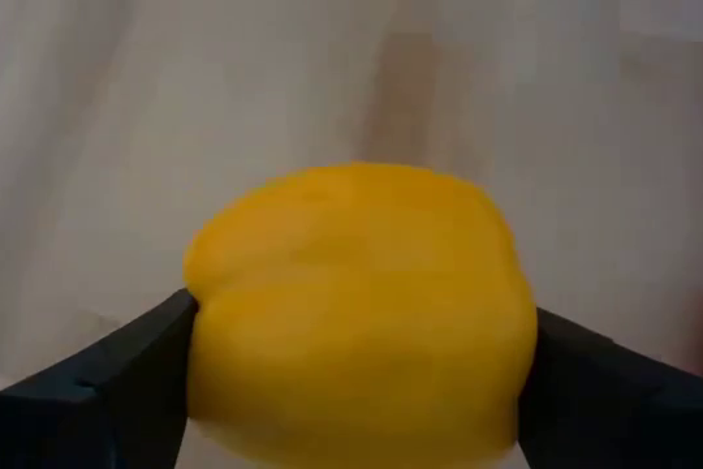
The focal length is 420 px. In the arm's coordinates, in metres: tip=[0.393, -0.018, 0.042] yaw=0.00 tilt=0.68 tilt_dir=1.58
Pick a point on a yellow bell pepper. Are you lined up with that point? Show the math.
Yellow bell pepper: at (361, 313)
Where the gripper would land, going straight down: (349, 312)
Offset right in the image ~ 0.000 m
Offset up in the image ~ -0.005 m
Image right, in the arm's axes = (cos(yaw), sin(yaw)) = (cos(0.00), sin(0.00)) = (1.000, 0.000)
Image up, in the arm's axes = (-sin(yaw), cos(yaw)) = (0.000, 1.000)
Move = offset right * image right + offset up * image up = 0.000 * (1.000, 0.000) + (-0.005) * (0.000, 1.000) = (0.000, -0.005) m
Target = tip + move = (0.393, -0.018) + (0.000, -0.005) = (0.393, -0.023) m
Distance to move = sqrt(0.000**2 + (-0.005)**2) = 0.005 m
Lined up (within 0.02 m)? 0.005 < 0.02, so yes
